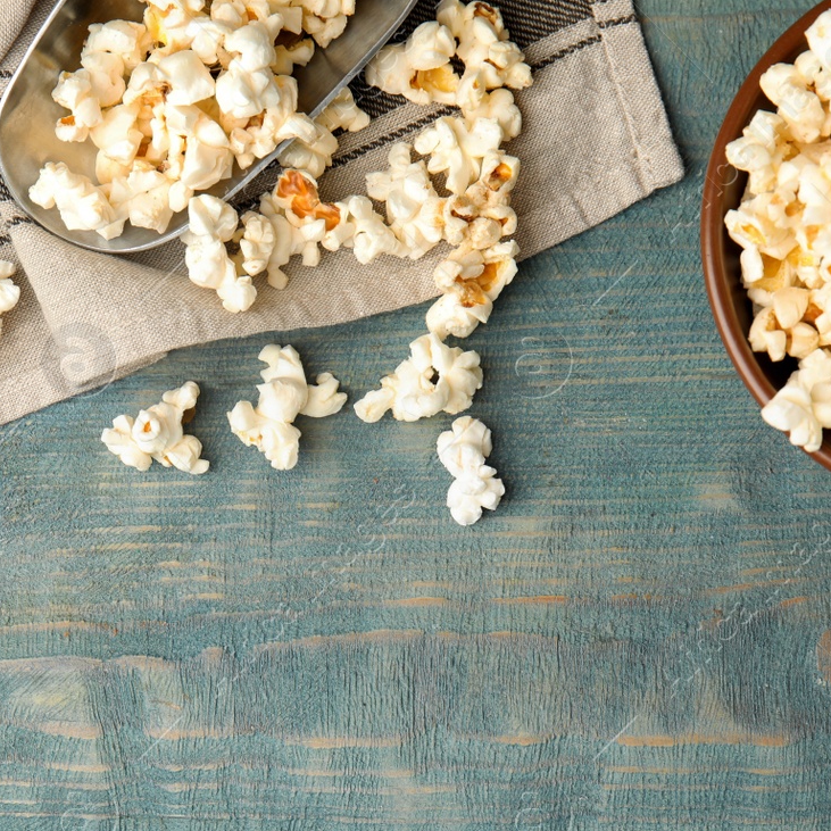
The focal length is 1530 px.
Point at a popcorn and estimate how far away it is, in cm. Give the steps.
Pixel: (284, 406)
Opposite edges: (264, 455), (300, 357)
Span in pixels = sqrt((300 - 264)**2 + (455 - 357)**2) = 104 px
True span ~ 3.3 cm
Depth = focal length * true span / span in pixels = 1530 * 3.3 / 104 = 48.5 cm
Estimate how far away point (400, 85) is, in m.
0.47
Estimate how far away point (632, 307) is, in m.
0.48
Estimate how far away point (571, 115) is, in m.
0.48
